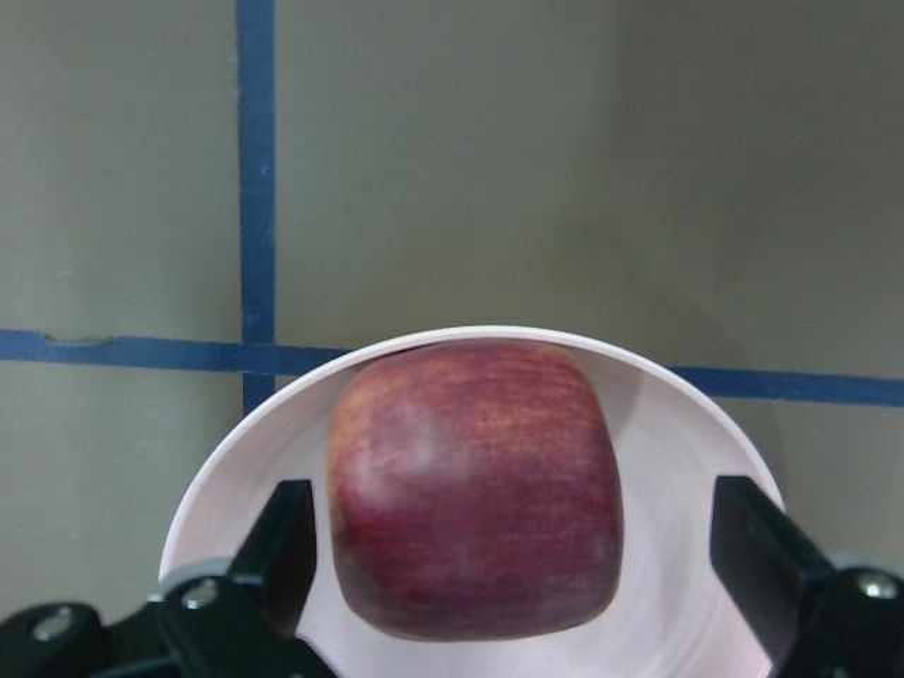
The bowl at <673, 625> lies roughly twelve centimetres from the fingertips.
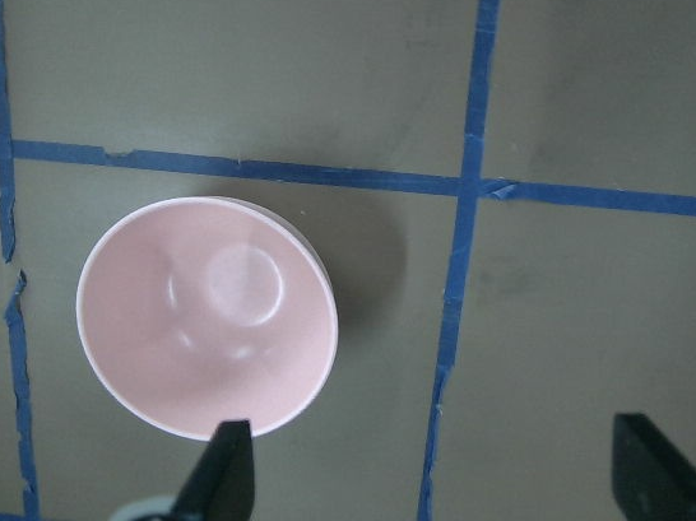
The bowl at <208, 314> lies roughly twenty centimetres from the fingertips.
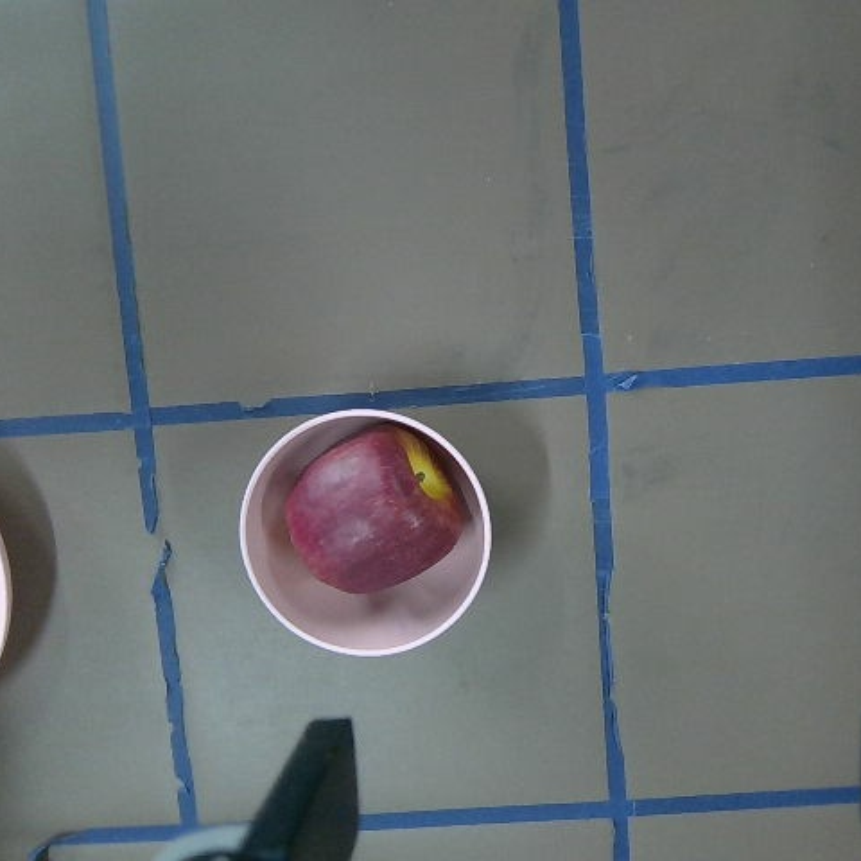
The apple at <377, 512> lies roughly twenty-four centimetres from the fingertips.
